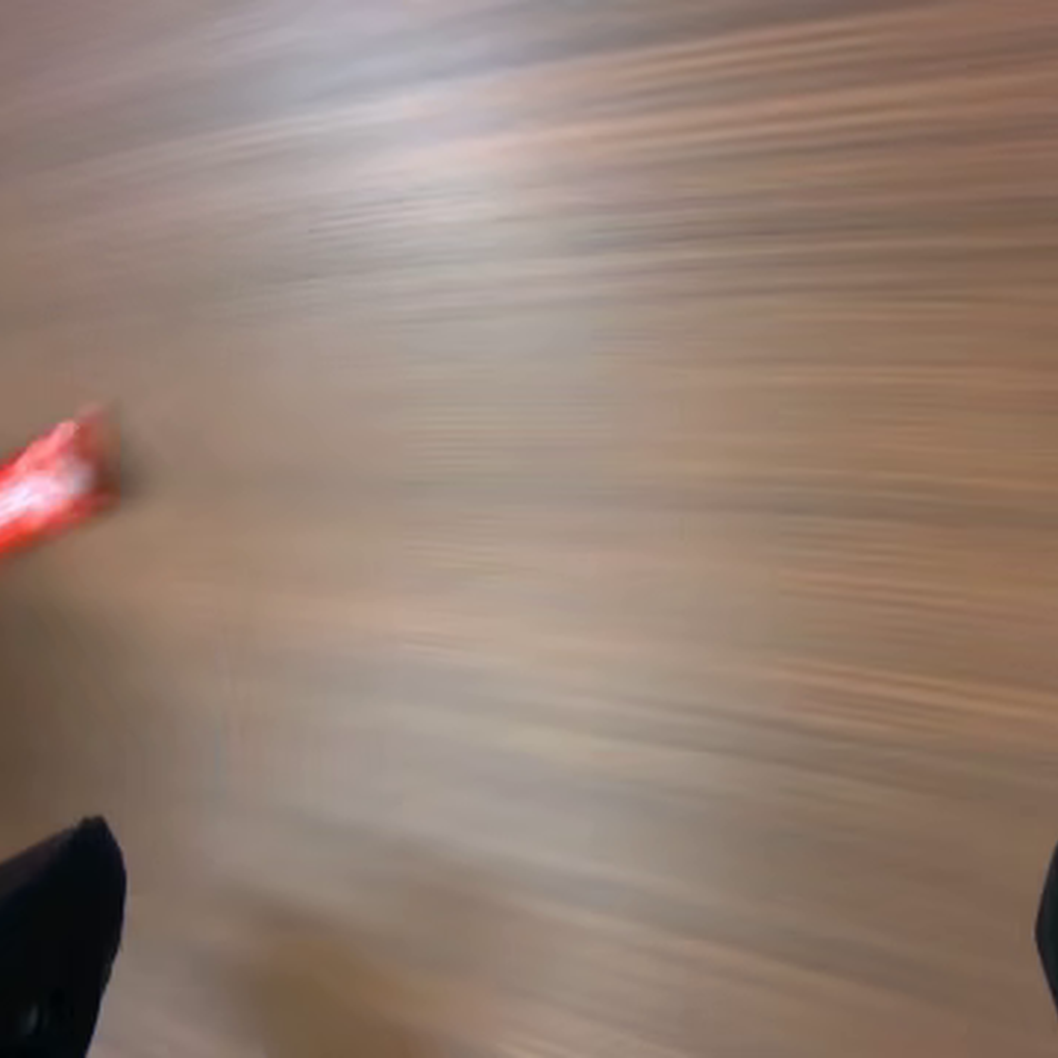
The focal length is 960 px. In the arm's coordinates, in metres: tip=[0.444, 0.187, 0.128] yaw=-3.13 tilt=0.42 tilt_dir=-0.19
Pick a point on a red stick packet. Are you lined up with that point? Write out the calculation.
Red stick packet: at (39, 495)
Spot straight below the gripper: (834, 485)
Gap right in the picture: about -0.266 m
Gap up in the picture: about -0.037 m
Picture right, in the arm's axes = (cos(yaw), sin(yaw)) = (cos(-3.13), sin(-3.13)) = (-1.000, -0.012)
Picture up, in the arm's axes = (-sin(yaw), cos(yaw)) = (0.012, -1.000)
Move = gap right * picture right + gap up * picture up = -0.266 * (-1.000, -0.012) + (-0.037) * (0.012, -1.000) = (0.266, 0.040) m
New position = tip + move = (0.444, 0.187) + (0.266, 0.040) = (0.710, 0.227) m
Length of the move = sqrt(0.266^2 + 0.040^2) = 0.269 m
Lined up (within 0.02 m)? 0.269 >= 0.02, so no
